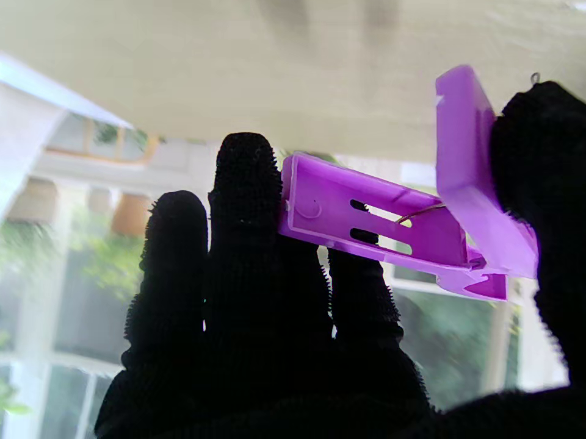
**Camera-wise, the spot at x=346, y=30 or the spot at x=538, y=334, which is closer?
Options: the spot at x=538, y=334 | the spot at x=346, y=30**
the spot at x=346, y=30

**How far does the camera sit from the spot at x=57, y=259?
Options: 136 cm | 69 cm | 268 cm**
69 cm

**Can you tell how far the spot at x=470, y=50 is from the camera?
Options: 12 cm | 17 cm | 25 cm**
25 cm

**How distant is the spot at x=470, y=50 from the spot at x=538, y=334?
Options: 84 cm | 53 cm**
53 cm

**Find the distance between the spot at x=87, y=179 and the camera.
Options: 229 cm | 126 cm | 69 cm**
69 cm

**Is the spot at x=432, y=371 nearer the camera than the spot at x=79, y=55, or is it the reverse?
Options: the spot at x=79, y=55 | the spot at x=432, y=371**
the spot at x=79, y=55

